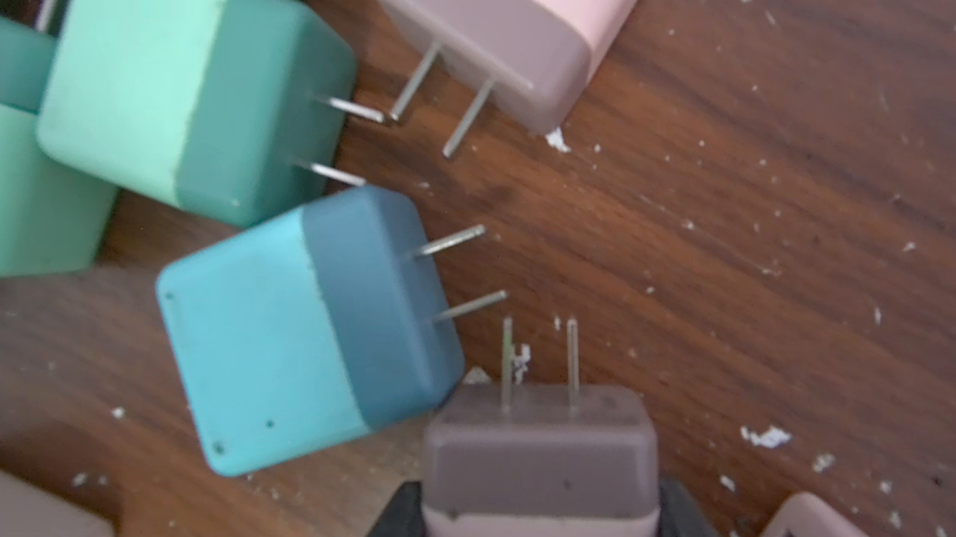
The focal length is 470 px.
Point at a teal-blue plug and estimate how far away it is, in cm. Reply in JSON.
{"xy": [300, 328], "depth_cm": 9.1}
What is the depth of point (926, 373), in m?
0.110
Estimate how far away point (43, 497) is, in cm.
11.2
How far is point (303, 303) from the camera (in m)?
0.091
